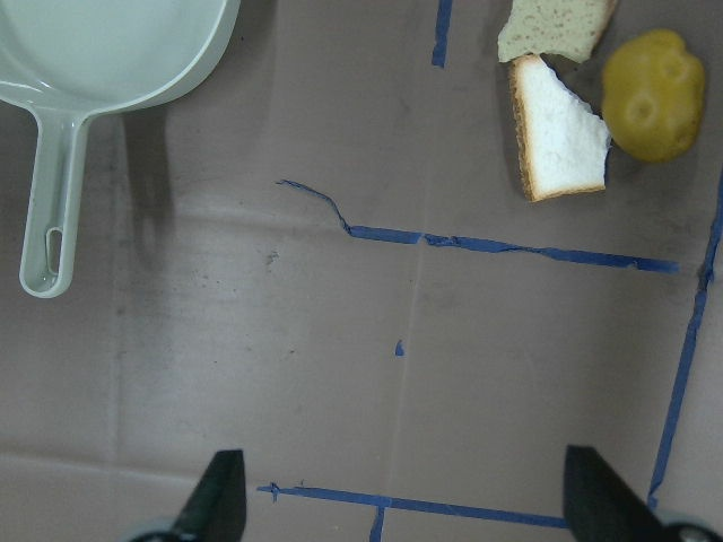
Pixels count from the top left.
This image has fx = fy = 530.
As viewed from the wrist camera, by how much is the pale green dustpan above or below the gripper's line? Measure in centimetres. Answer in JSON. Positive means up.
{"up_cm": 20.6}
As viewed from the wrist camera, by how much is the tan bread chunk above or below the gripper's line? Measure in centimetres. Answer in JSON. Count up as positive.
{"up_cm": 21.0}
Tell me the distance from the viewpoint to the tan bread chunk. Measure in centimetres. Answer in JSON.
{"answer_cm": 39.0}
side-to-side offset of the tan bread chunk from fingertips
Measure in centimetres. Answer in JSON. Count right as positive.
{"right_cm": 12.9}
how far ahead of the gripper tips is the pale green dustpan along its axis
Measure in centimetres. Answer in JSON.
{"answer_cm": 27.7}
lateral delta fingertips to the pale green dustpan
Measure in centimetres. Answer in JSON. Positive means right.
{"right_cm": -21.9}
